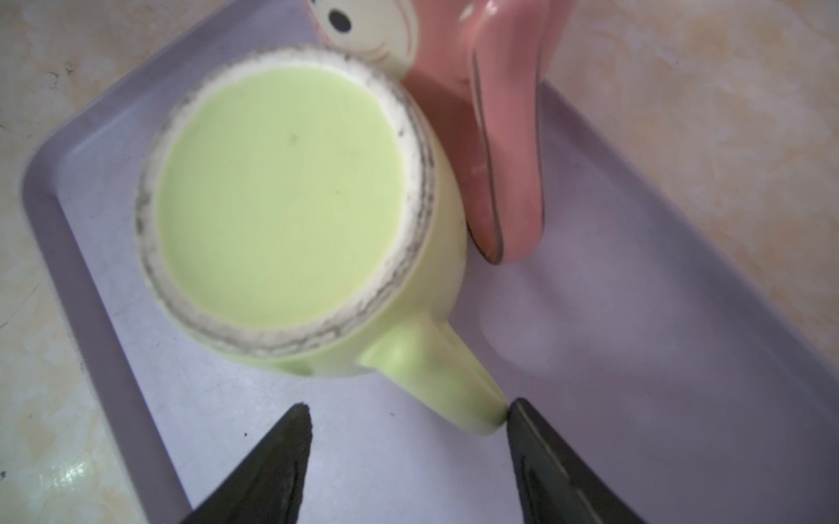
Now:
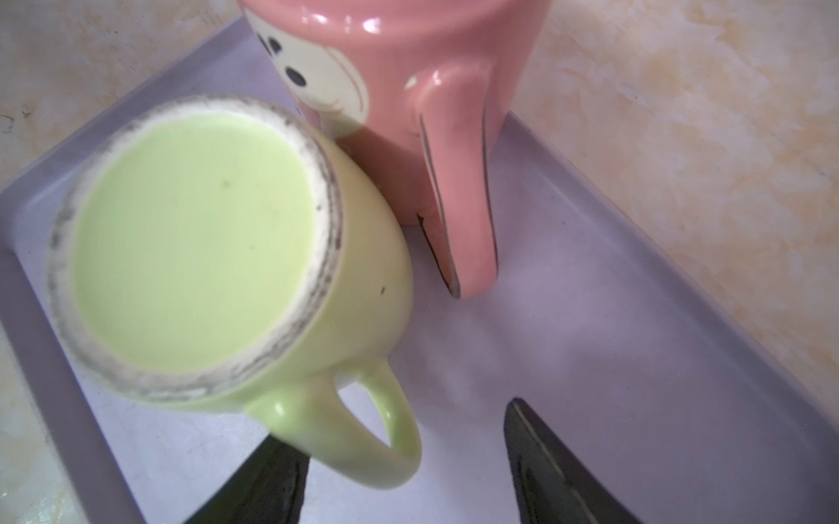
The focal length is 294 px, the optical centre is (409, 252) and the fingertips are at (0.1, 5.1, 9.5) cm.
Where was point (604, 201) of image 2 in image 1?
[635, 170]
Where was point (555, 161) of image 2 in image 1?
[586, 127]
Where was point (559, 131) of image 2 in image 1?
[590, 97]
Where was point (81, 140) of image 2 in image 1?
[118, 95]
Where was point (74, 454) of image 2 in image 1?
[106, 383]
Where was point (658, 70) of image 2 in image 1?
[705, 33]
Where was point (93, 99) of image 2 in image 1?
[129, 57]
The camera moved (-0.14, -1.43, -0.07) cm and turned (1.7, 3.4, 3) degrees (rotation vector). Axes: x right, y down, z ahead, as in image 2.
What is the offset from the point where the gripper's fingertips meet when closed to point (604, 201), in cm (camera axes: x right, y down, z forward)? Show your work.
In image 1: (635, 170)
Lens distortion: small
With the camera's turn undone = (635, 170) rotated by (-1.7, -3.4, -3) degrees = (603, 172)
Parallax in y = 172 − 201 = -29 px
Pixels from centre = 172 − 252 = -80 px
Depth = (focal length × move down − pixels from centre × move ahead) / parallax = (294 × (-1.43) − (-80) × (-0.07)) / (-29) = (-420.42 − 5.6) / (-29) = -426.02 / (-29) = 14.7 cm
Right of the camera ≈ 9.8 cm
Down from the camera ≈ -2.4 cm
Offset = (right, down, depth) − fingertips = (9.8, -2.4, 14.7) − (0.1, 5.1, 9.5) = (9.7, -7.5, 5.2) cm
Between the fingers? no
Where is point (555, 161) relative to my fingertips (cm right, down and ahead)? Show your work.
In image 1: (586, 127)
Lens distortion: small
With the camera's turn undone = (586, 127) rotated by (-1.7, -3.4, -3) degrees = (555, 133)
Parallax in y = 133 − 161 = -28 px
Pixels from centre = 133 − 252 = -119 px
Depth = (focal length × move down − pixels from centre × move ahead) / parallax = (294 × (-1.43) − (-119) × (-0.07)) / (-28) = (-420.42 − 8.33) / (-28) = -428.75 / (-28) = 15.3 cm
Right of the camera ≈ 7.7 cm
Down from the camera ≈ -4.4 cm
Offset = (right, down, depth) − fingertips = (7.7, -4.4, 15.3) − (0.1, 5.1, 9.5) = (7.6, -9.5, 5.8) cm
Between the fingers? no
